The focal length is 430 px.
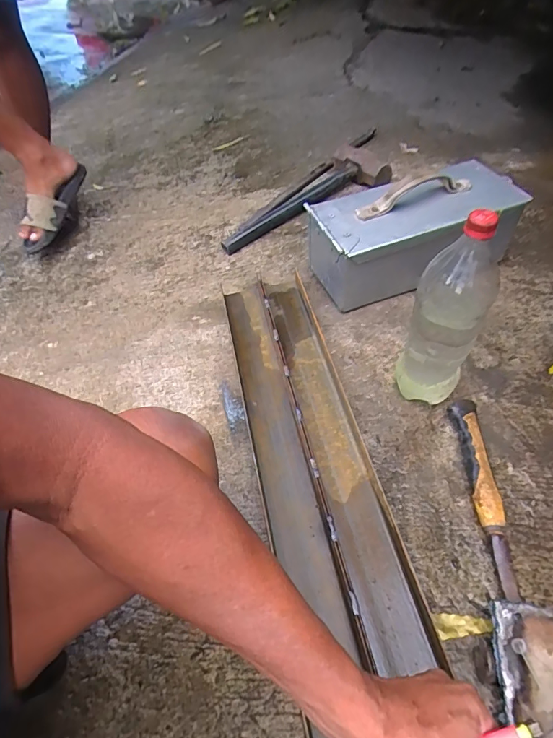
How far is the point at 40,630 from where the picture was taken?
0.298m

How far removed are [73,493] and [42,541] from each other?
0.091 metres

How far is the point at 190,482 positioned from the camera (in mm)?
248

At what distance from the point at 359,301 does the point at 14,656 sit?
2.141ft

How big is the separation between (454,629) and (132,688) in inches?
14.10

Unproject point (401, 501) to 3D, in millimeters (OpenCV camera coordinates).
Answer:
(162, 172, 556)

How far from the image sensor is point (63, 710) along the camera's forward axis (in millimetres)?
463

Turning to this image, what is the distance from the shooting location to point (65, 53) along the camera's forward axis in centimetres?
170.2

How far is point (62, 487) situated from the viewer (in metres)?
0.221

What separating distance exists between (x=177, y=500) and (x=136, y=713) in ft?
1.231

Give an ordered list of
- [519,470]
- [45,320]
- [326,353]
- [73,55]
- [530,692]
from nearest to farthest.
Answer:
1. [530,692]
2. [519,470]
3. [326,353]
4. [45,320]
5. [73,55]

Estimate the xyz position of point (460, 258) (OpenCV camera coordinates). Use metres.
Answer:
(0.197, -0.118, 0.456)

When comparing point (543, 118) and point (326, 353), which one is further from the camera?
point (543, 118)

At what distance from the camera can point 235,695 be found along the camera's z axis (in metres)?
0.450

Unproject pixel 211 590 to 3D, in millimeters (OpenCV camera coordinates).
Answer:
(-37, 127, 246)

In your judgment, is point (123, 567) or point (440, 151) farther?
point (440, 151)

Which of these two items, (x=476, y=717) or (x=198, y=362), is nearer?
(x=476, y=717)

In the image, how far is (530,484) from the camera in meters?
0.556

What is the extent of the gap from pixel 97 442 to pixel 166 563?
0.079 m

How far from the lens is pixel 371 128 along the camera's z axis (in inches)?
43.86

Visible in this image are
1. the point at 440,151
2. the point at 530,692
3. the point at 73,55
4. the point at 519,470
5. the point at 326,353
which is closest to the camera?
the point at 530,692

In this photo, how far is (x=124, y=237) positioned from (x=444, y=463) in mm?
879

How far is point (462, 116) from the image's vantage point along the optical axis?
116.2cm
